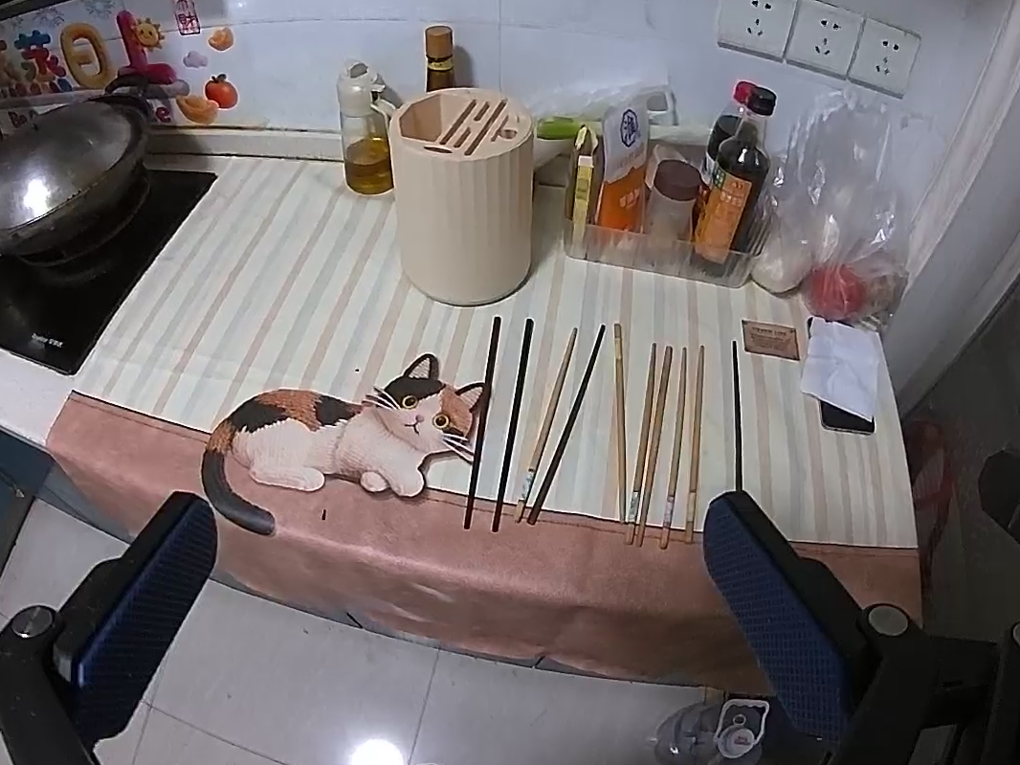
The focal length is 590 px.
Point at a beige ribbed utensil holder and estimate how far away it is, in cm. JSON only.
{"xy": [465, 196], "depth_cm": 55.3}
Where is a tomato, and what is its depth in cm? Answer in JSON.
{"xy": [836, 290], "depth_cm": 60.2}
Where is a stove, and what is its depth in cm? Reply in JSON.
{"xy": [54, 258], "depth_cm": 66.8}
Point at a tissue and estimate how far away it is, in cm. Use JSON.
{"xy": [843, 378], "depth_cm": 57.5}
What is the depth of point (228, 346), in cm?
64.3
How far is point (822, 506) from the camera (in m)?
0.492
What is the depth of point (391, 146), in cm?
56.0
